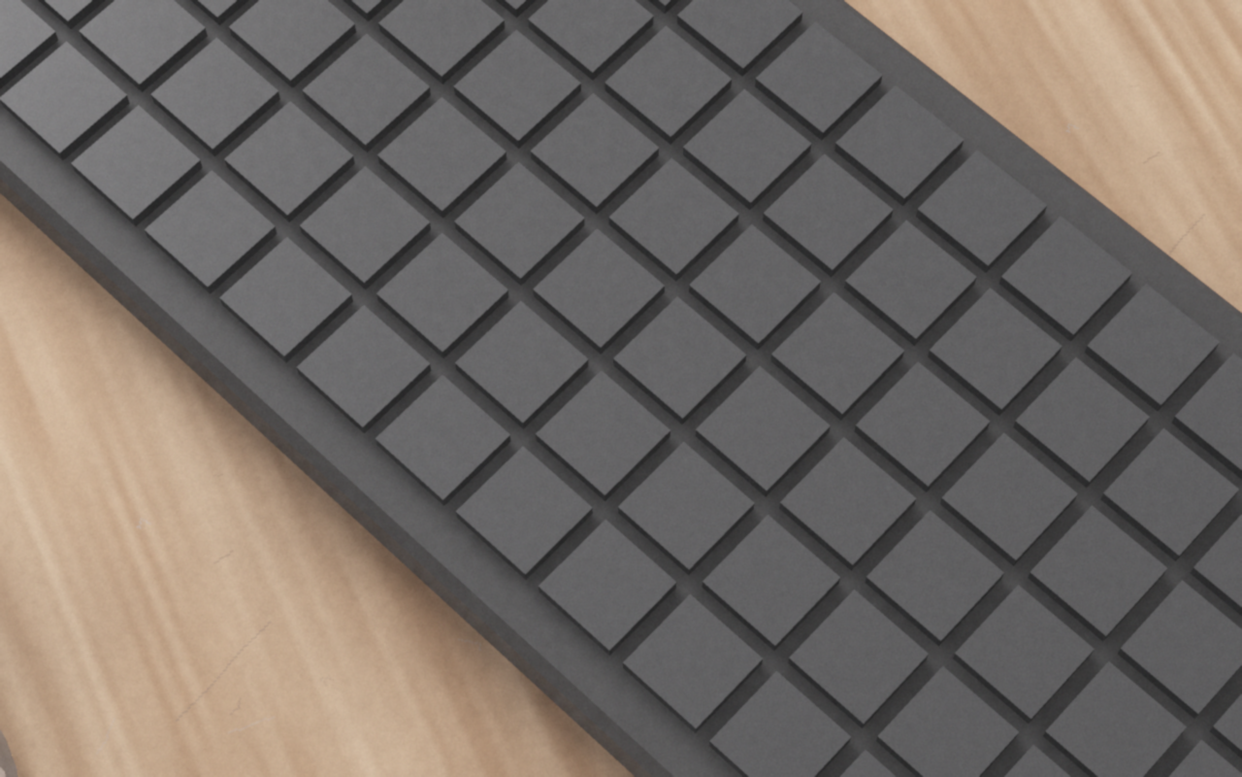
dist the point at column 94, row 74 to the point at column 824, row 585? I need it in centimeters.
15.9 centimeters
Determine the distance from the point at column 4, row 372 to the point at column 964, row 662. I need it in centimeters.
17.5 centimeters
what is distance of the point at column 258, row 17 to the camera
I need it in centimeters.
46.9 centimeters
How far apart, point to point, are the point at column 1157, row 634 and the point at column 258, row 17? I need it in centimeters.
19.1 centimeters
